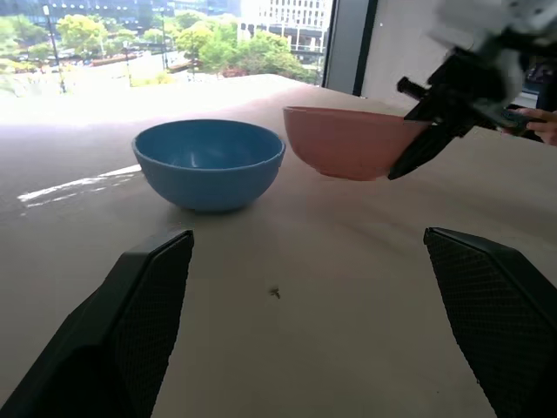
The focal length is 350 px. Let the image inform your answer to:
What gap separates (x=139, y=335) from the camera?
66 mm

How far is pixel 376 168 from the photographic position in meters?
0.311

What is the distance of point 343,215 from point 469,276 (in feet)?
0.763

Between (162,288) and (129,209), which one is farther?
(129,209)

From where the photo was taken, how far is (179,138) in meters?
0.324

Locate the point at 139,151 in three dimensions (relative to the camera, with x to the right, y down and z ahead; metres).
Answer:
(-0.111, -0.048, 0.274)

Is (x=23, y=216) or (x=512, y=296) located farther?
(x=23, y=216)

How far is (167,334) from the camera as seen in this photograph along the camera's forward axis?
0.080m

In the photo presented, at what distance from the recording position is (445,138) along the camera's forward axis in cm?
29.4

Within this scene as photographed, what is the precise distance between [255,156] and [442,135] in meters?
0.167

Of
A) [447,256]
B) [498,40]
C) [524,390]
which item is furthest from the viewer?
[498,40]

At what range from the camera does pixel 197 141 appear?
333 millimetres

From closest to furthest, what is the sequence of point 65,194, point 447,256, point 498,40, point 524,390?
1. point 524,390
2. point 447,256
3. point 498,40
4. point 65,194

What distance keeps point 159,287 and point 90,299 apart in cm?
1.4

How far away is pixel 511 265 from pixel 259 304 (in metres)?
0.160

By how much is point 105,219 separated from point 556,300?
30.5cm

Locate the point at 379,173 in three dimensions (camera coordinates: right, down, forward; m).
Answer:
(0.094, -0.034, 0.319)

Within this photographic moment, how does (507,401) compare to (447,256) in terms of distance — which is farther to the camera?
(447,256)

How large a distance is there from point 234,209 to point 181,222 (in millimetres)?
50

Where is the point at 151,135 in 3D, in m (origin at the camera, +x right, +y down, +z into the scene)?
(-0.111, -0.066, 0.300)

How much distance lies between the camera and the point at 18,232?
0.884ft

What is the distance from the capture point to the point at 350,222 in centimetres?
30.3

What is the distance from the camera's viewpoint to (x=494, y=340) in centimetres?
7.1
